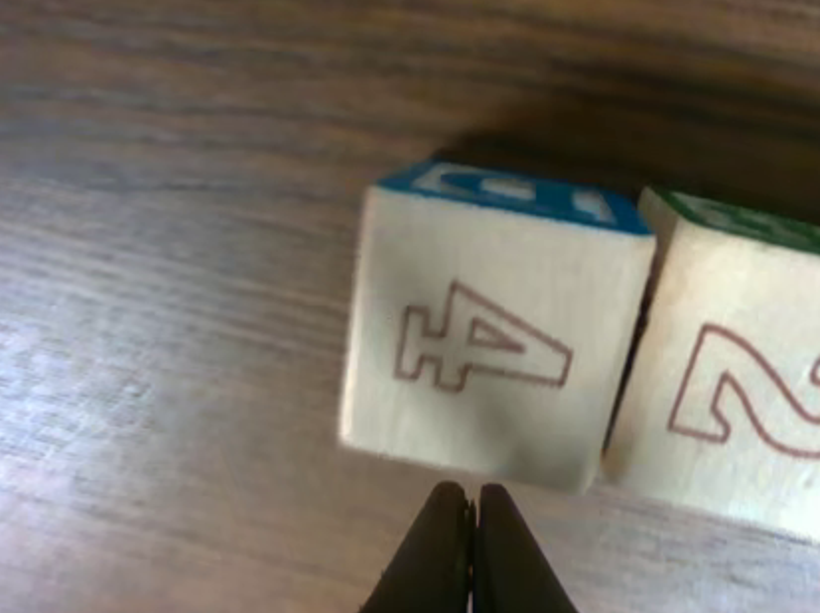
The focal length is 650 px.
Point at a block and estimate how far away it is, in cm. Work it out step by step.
Location: (505, 258)
Endpoints: (355, 297), (628, 348)
Size in pixels = √((628 - 355)² + (348 - 297)²) = 278 px
Actual size ≈ 2.9 cm
Depth = focal length · actual size / size in pixels = 650 · 2.9 / 278 = 6.8 cm
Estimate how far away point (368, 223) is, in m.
0.07
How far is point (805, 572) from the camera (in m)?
0.10
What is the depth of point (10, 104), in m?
0.10
